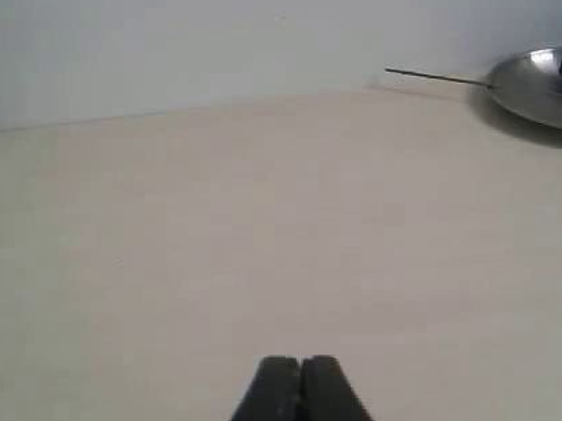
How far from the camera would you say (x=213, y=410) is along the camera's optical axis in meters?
0.349

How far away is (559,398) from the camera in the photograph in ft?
1.119

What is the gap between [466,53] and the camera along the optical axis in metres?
0.668

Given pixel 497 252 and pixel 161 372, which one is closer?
pixel 161 372

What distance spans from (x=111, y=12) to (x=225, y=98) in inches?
5.12

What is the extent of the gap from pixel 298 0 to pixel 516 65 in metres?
0.232

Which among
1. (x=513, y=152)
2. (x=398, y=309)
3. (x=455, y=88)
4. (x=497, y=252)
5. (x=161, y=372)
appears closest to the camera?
(x=161, y=372)

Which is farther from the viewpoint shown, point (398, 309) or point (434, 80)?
point (434, 80)

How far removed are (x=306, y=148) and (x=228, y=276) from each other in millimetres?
181

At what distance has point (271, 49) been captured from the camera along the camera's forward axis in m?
0.632

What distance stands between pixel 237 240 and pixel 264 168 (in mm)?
102

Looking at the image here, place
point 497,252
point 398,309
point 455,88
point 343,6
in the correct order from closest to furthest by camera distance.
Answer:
point 398,309 → point 497,252 → point 343,6 → point 455,88

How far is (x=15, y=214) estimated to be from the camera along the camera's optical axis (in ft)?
1.700

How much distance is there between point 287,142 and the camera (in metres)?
0.592

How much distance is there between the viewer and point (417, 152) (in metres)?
0.565

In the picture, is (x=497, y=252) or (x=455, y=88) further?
(x=455, y=88)

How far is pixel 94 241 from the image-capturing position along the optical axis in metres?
0.482

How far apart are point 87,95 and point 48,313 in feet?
0.899

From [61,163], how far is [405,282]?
32.4 cm

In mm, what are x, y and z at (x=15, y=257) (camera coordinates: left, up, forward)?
(185, -33, 471)

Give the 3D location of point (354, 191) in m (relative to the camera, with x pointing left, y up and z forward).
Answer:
(-0.057, 0.015, 0.518)

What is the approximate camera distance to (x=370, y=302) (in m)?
0.411

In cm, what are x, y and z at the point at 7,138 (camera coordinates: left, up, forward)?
(25.3, 6.6, 62.8)
